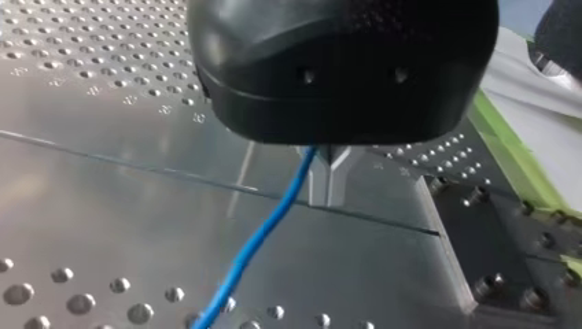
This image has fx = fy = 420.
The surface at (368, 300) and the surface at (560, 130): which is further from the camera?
the surface at (560, 130)

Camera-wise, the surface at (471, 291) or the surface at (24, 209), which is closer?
the surface at (24, 209)

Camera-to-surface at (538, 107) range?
roughly 0.492 m

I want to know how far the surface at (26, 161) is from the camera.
roughly 0.185 m

